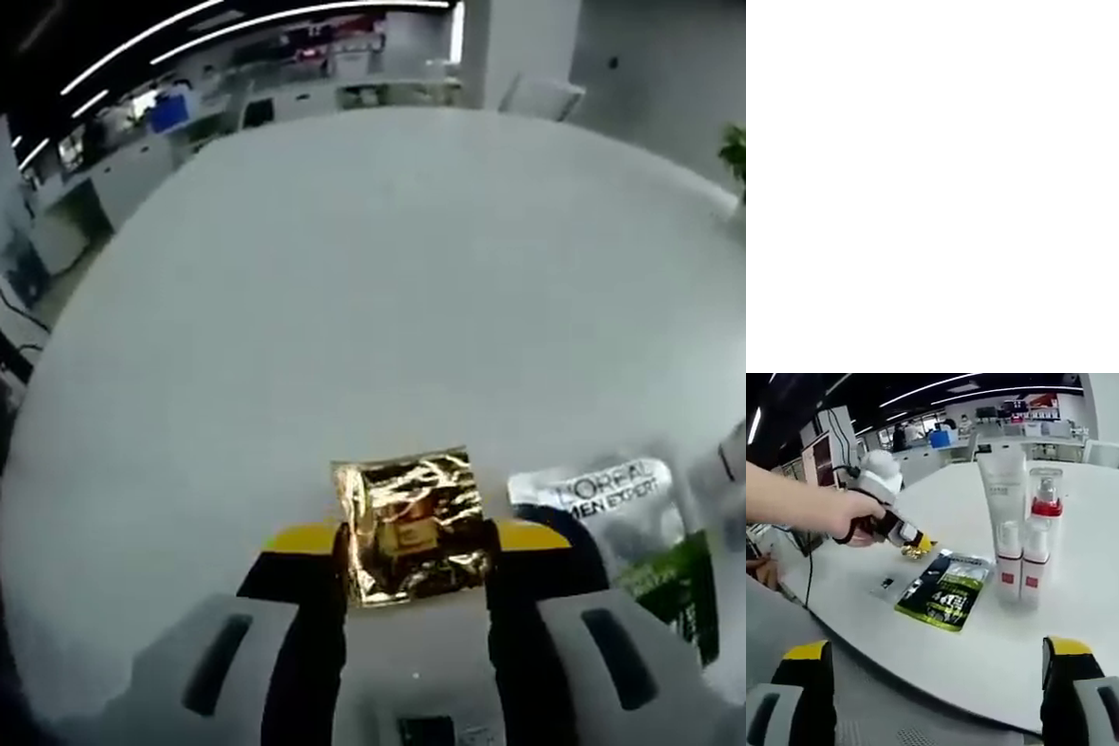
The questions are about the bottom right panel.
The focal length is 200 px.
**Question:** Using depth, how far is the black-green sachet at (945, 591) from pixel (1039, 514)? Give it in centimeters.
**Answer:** 18.0

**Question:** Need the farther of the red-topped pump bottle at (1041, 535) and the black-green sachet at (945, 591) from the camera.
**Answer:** black-green sachet

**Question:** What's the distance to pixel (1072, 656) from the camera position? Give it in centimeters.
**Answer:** 7.3

